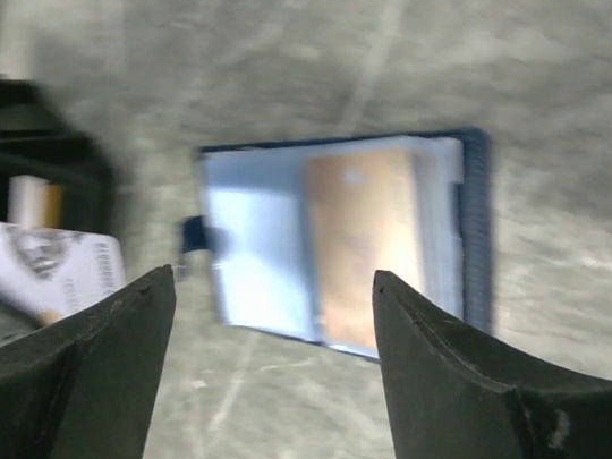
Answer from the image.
Now determine: point <247, 166> or point <408, 189>, which is farther from the camera? -> Point <247, 166> is the farther one.
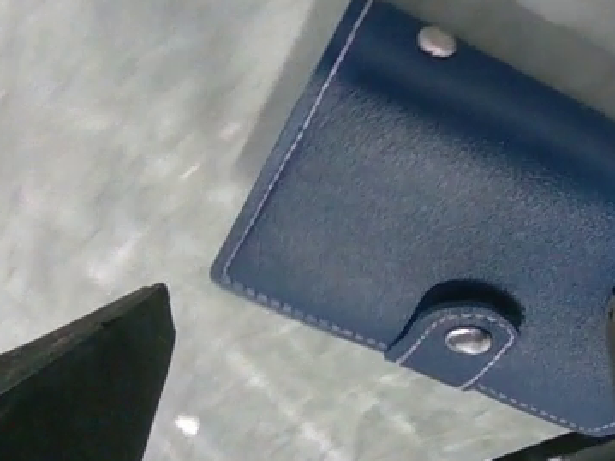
Now determine: point <180, 419> or point <456, 278>, which is farther from the camera? -> Point <180, 419> is the farther one.
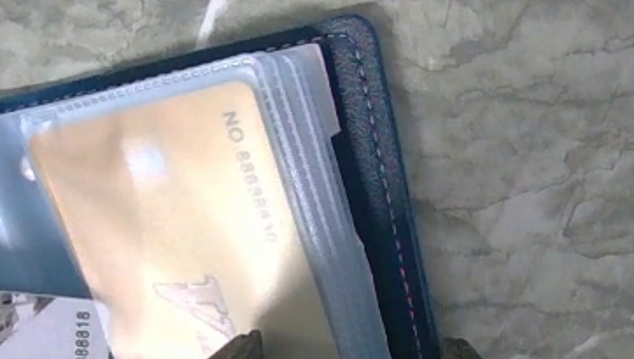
Now determine: point <14, 289> or point <386, 216>, which is farther from the camera? -> Point <14, 289> is the farther one.
